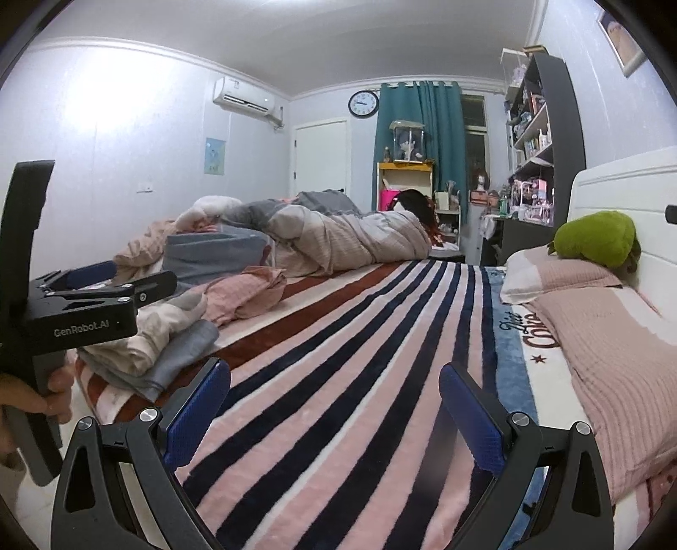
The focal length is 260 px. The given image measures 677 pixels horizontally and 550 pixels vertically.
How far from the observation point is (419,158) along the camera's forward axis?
8.364 ft

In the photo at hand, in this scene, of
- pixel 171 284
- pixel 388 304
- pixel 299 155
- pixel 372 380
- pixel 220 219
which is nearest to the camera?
pixel 171 284

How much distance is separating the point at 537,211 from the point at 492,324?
1570 millimetres

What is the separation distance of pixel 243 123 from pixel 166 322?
10.325 ft

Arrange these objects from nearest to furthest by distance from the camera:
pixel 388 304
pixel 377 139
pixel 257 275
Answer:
pixel 257 275 < pixel 388 304 < pixel 377 139

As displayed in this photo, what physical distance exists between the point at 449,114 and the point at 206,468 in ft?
11.173

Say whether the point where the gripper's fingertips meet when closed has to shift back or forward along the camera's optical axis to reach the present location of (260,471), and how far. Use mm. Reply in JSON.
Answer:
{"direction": "forward", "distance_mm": 85}

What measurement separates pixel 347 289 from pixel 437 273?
1.568ft

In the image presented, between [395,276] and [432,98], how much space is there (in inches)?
106.86

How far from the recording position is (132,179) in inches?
63.79

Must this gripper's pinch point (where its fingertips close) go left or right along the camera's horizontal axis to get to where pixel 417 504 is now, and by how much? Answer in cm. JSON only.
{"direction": "right", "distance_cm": 8.0}

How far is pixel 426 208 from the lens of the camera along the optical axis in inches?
80.42

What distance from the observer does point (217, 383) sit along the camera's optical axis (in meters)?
0.098

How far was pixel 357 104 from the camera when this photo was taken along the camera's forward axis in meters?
2.824

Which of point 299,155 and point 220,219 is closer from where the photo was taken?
point 220,219

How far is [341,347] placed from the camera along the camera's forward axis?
488 millimetres

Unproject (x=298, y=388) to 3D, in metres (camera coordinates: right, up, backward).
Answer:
(-0.050, -0.148, -0.361)

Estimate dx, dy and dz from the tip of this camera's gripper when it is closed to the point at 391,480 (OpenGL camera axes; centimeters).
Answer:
(5.9, -16.0, -7.9)

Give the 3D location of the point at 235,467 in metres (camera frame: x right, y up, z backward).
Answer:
(-0.103, -0.191, -0.215)

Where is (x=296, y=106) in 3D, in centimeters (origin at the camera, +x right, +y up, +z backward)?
(-54.2, 270.6, -319.2)

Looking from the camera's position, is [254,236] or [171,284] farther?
[254,236]

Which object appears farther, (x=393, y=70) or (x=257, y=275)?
(x=393, y=70)

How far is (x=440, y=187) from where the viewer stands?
2.628m

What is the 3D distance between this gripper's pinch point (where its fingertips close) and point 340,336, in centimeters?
40.8

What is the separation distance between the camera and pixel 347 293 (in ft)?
2.628

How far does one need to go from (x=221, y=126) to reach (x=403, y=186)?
7.286 feet

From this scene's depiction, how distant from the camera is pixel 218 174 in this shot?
2490 mm
